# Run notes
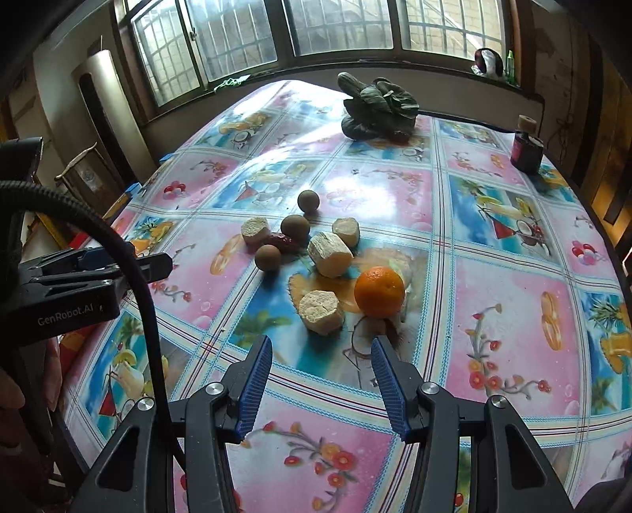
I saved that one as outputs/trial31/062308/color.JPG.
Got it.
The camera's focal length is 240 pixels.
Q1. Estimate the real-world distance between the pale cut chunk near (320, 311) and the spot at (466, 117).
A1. About 60.7 cm.

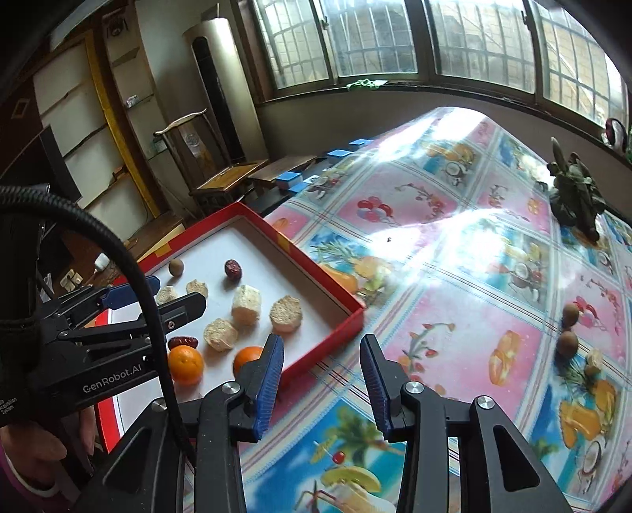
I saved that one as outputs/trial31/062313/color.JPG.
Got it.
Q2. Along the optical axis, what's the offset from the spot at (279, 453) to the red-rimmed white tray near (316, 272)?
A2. Around 8.4 cm deeper.

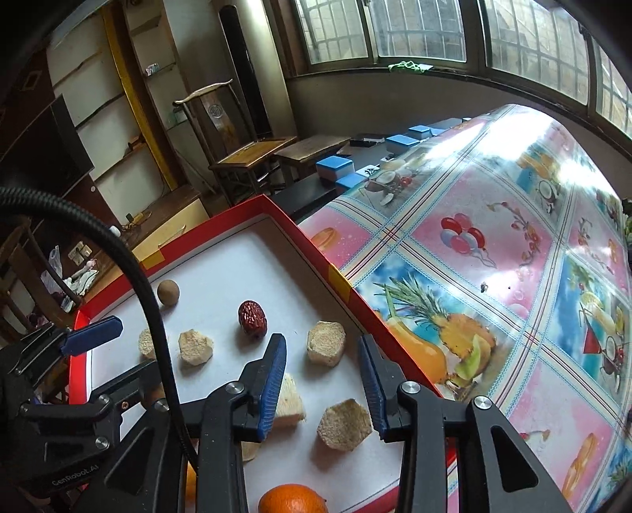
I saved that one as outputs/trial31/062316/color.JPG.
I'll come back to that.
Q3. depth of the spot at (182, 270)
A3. The depth is 21.8 cm.

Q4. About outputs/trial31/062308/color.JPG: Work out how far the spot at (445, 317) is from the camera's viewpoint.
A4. The spot at (445, 317) sits about 15.3 cm away.

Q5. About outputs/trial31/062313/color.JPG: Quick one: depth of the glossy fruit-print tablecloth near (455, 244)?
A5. Its depth is about 24.5 cm.

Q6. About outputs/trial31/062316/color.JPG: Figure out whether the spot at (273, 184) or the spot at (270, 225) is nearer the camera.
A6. The spot at (270, 225) is nearer the lens.

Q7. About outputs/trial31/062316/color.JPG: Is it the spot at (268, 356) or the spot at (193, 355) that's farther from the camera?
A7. The spot at (193, 355) is farther.

